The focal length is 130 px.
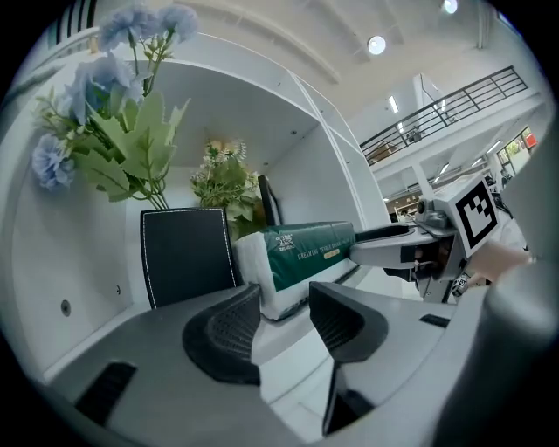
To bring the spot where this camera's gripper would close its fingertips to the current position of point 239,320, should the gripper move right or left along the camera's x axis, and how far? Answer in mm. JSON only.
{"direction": "left", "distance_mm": 33}

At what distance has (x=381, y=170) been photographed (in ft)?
10.071

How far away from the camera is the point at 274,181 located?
395mm

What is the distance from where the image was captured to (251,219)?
27.0cm

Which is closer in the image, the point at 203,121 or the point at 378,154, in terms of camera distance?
the point at 203,121

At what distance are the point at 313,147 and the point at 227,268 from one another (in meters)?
0.299

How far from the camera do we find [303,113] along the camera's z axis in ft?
0.739

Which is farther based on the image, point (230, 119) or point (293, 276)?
point (230, 119)

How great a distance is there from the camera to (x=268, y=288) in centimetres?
9.3

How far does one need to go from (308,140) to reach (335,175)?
0.117m

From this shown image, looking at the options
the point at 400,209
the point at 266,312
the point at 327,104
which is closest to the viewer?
the point at 266,312

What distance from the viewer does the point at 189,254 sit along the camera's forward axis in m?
0.109

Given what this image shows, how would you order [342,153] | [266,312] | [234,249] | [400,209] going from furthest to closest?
[400,209], [342,153], [234,249], [266,312]

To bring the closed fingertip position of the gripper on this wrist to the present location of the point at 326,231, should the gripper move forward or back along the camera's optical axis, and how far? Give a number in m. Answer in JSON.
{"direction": "forward", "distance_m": 0.027}

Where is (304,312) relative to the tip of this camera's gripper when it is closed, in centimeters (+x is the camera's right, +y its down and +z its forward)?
(1.5, 3.7, 0.5)

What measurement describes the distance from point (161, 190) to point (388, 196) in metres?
6.665

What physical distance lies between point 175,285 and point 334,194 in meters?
0.283

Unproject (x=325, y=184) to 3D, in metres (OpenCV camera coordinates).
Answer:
(0.094, -0.078, 0.268)

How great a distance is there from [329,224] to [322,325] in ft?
0.337

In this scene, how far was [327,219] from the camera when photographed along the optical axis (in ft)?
0.889

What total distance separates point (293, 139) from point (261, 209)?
0.194 metres

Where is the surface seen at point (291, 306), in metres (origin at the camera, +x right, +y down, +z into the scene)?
(0.009, 0.075, 0.104)

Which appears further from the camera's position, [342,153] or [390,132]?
[390,132]

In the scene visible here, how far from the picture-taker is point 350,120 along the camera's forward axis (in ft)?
13.144

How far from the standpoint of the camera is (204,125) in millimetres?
194

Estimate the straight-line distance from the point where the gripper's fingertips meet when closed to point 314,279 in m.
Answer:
0.021

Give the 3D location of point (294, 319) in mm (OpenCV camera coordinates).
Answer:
(12, 85, 97)
